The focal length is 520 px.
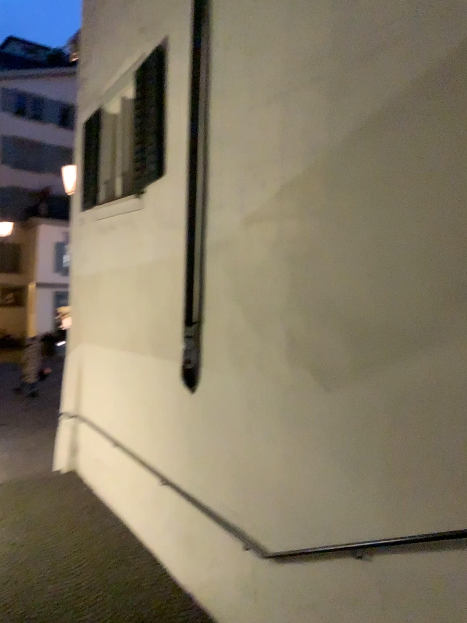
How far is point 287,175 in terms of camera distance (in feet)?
11.4

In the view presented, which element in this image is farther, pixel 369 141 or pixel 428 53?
pixel 369 141

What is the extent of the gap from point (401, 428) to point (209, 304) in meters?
2.23

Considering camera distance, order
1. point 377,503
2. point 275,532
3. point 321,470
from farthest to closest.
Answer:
1. point 275,532
2. point 321,470
3. point 377,503

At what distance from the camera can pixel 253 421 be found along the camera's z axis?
3.81m

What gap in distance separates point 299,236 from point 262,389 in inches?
44.3

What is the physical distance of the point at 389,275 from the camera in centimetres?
270

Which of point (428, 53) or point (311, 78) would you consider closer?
point (428, 53)

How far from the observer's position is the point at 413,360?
101 inches

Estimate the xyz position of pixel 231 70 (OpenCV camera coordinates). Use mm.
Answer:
(-12, -1874, 4152)

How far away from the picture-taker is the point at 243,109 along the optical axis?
3.97 meters

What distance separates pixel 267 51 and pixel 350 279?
6.07ft

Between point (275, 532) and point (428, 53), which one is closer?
point (428, 53)

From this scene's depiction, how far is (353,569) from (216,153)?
3.22 m

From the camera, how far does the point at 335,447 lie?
3035mm

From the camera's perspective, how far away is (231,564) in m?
4.03

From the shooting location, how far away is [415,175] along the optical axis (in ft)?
8.30

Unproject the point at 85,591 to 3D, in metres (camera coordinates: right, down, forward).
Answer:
(-1.26, 2.46, 4.45)

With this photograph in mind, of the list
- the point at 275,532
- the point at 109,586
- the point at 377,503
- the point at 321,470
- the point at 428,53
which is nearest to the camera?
the point at 428,53

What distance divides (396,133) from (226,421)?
2518 millimetres

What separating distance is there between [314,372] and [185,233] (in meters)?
2.22

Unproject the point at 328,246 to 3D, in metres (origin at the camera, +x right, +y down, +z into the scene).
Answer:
(0.58, -0.35, 3.12)

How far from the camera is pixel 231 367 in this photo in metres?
4.11
